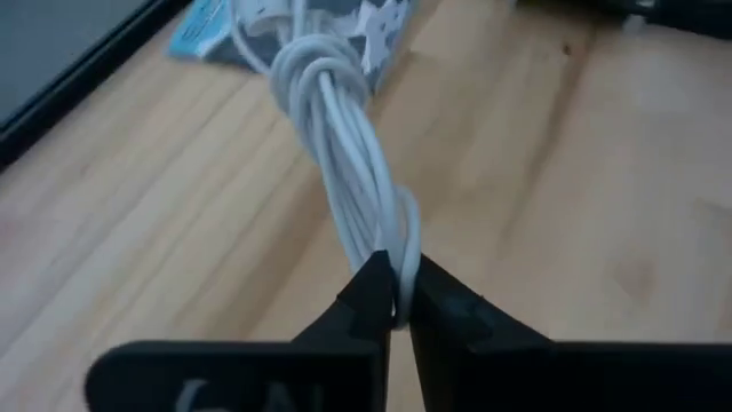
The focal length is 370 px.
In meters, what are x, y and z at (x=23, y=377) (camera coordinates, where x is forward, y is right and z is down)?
(0.229, -0.215, 0.104)

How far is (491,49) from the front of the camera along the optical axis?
0.33 meters

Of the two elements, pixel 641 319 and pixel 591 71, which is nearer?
pixel 641 319

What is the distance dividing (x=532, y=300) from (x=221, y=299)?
0.20 metres

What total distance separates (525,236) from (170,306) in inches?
9.45

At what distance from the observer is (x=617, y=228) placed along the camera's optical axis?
0.802ft

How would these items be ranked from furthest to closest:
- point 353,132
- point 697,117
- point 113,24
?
point 113,24
point 697,117
point 353,132

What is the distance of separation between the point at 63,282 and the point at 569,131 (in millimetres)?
384

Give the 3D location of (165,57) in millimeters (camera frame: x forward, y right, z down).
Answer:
(354, -196, -147)

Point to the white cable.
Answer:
[343,149]

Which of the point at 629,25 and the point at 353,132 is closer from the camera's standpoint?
the point at 353,132

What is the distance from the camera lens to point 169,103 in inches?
12.85

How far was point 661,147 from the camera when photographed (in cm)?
26.9

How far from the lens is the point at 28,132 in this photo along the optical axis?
0.32 m

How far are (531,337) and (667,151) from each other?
28.8 cm

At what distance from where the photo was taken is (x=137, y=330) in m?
0.24

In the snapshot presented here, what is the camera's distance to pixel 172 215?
274 mm

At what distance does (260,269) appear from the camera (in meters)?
0.25
